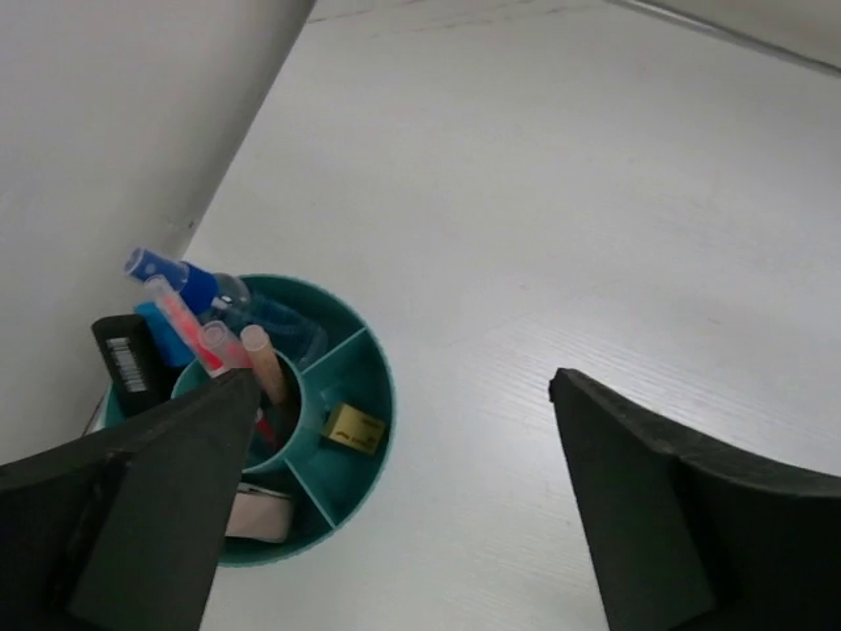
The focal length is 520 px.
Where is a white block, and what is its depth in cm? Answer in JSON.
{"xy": [256, 514], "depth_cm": 27.0}
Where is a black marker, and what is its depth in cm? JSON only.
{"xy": [125, 362], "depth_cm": 24.7}
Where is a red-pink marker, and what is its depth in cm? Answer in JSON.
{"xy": [193, 331], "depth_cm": 22.5}
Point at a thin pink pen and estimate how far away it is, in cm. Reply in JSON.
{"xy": [264, 362], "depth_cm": 23.5}
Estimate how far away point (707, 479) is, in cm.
7.0
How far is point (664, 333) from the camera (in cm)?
38.9
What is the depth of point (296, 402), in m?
0.274
